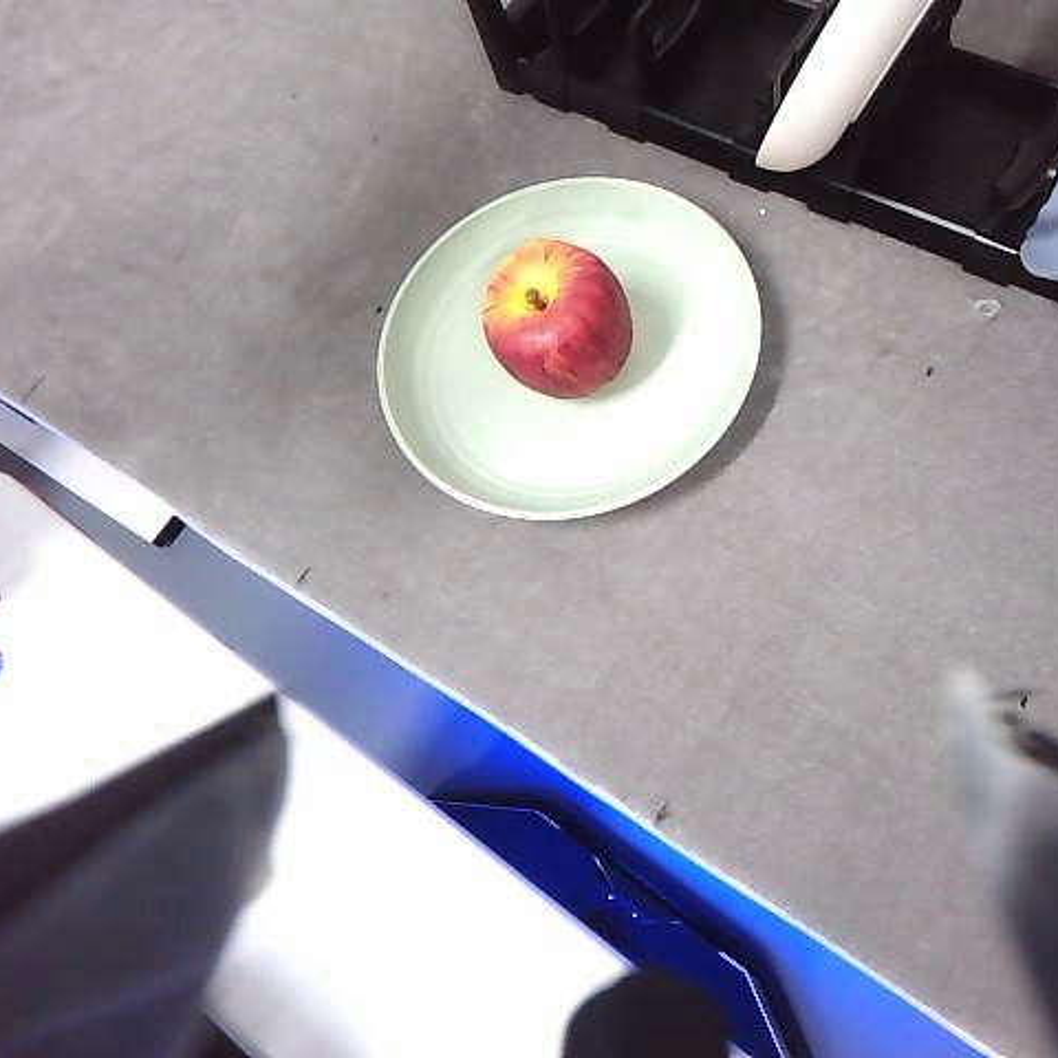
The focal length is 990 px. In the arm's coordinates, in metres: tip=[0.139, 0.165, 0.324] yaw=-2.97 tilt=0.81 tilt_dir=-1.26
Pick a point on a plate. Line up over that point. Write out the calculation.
Plate: at (569, 459)
Going straight down, the gripper lands at: (732, 902)
Offset right in the image ≈ -0.074 m
Offset up in the image ≈ 0.210 m
Image right, in the arm's axes = (cos(yaw), sin(yaw)) = (cos(-2.97), sin(-2.97)) = (-0.985, -0.171)
Image up, in the arm's axes = (-sin(yaw), cos(yaw)) = (0.171, -0.985)
Move = offset right × image right + offset up × image up = -0.074 × (-0.985, -0.171) + 0.210 × (0.171, -0.985) = (0.109, -0.194) m
New position = tip + move = (0.139, 0.165) + (0.109, -0.194) = (0.248, -0.029) m
Distance to move = √(0.109² + (-0.194)²) = 0.223 m
Already lined up (within 0.02 m)? 0.223 ≥ 0.02, so no
